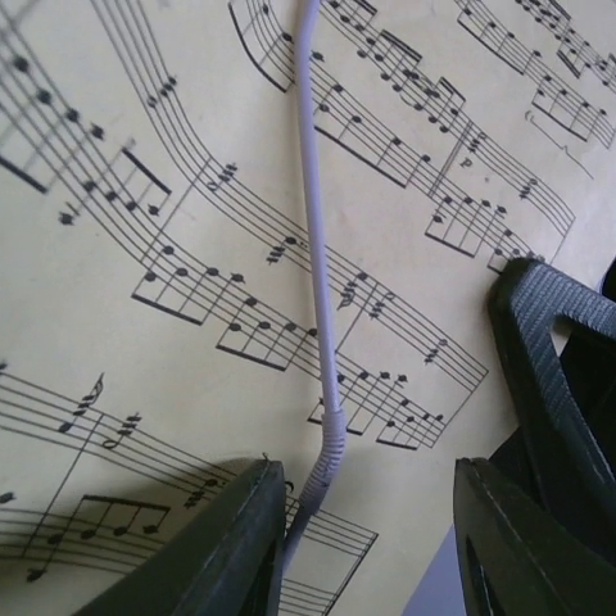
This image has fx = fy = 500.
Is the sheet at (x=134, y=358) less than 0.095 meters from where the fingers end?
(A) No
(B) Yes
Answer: B
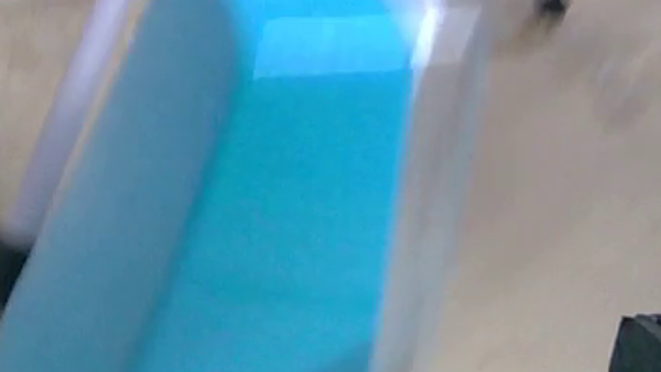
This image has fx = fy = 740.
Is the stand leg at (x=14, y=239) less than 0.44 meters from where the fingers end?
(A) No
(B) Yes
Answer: B
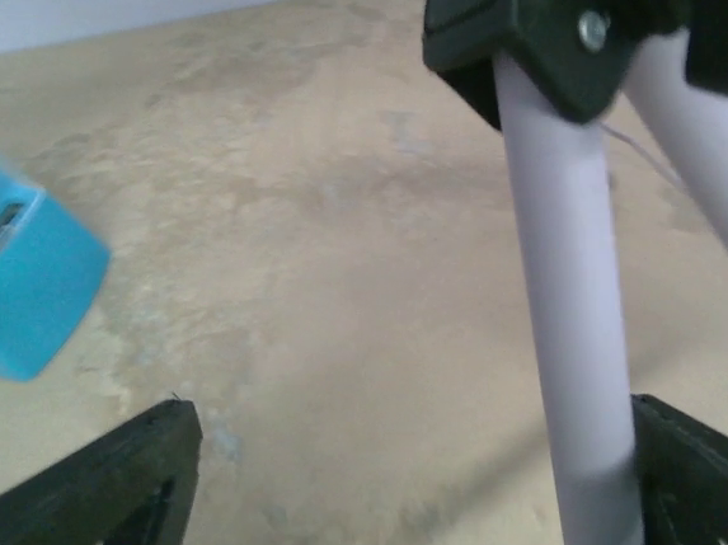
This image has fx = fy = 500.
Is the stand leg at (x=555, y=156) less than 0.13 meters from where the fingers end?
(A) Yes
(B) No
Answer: A
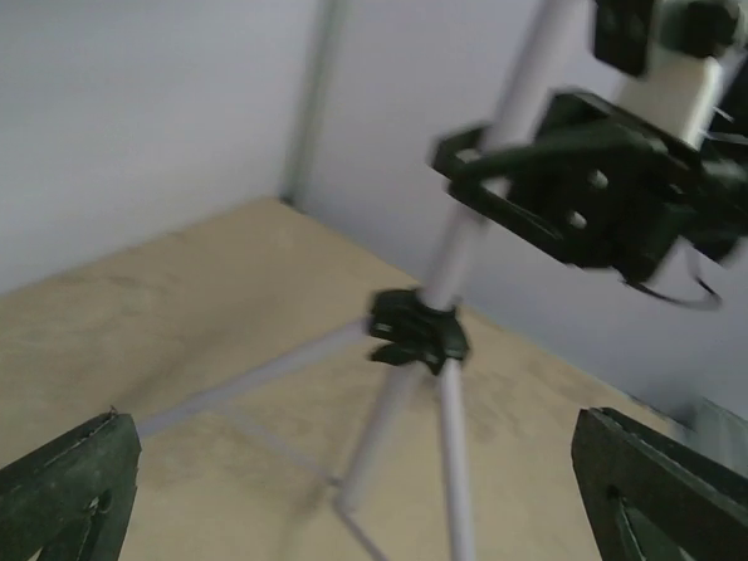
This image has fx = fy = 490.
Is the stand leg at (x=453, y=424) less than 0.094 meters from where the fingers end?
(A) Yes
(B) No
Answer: B
